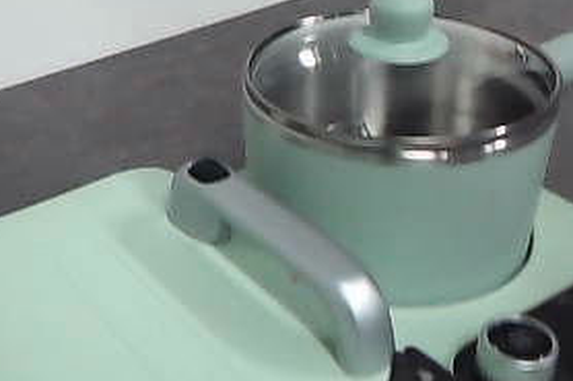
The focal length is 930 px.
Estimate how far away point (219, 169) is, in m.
0.442
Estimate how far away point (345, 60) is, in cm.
50.2
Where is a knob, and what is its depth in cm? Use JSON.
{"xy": [516, 347], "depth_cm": 40.2}
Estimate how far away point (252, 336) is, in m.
0.398
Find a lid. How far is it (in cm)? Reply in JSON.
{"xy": [392, 83], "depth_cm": 48.1}
